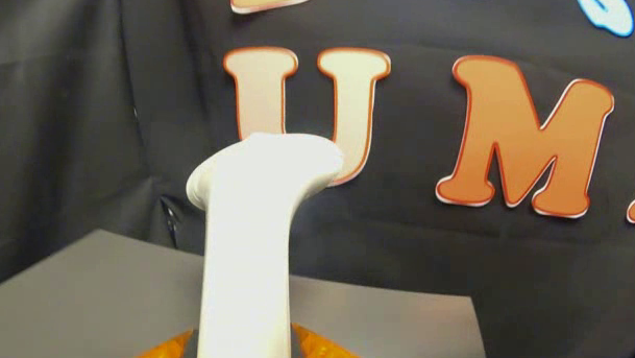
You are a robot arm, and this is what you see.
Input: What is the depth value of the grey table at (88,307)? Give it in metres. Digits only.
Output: 0.277
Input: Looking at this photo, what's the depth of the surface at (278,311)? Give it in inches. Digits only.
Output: 4.7
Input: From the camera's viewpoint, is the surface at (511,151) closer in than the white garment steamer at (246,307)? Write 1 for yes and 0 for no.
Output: 0
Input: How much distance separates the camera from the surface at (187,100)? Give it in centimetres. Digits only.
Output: 72.2
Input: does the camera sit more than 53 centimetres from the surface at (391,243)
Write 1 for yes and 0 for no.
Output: 1
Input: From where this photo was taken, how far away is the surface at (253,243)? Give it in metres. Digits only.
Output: 0.133
